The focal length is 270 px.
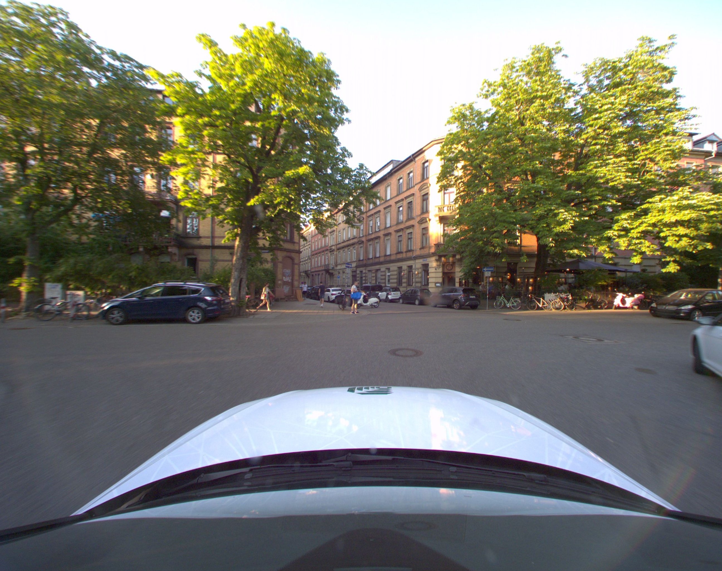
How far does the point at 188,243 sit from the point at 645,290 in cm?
3516

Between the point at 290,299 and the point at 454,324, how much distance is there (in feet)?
55.1

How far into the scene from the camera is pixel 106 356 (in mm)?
5906

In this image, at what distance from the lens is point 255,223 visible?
12.9m

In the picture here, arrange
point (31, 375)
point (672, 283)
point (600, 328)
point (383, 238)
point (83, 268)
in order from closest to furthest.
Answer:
point (31, 375)
point (600, 328)
point (83, 268)
point (672, 283)
point (383, 238)

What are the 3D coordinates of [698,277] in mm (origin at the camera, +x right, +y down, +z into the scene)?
(25741, -468, 20921)

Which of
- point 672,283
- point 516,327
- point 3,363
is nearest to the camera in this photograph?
point 3,363

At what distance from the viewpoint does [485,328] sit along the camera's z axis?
946cm

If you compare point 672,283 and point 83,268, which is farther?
point 672,283

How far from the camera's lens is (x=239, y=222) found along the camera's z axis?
12.9m

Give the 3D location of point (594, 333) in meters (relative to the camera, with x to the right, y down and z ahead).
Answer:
(7.67, 1.63, 9.09)

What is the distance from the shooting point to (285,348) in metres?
6.49

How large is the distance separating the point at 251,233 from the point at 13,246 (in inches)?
559

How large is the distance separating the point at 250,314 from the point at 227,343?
6770 mm

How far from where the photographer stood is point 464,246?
704 inches

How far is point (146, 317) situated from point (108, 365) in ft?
21.3

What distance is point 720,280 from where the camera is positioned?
20278 millimetres

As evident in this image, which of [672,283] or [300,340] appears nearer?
[300,340]

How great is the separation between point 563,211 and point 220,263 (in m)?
24.5

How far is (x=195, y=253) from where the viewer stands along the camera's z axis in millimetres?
22407

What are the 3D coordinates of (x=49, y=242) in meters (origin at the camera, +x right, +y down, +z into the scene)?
(-17.93, -2.31, 15.32)

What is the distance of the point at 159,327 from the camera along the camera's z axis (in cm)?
1017
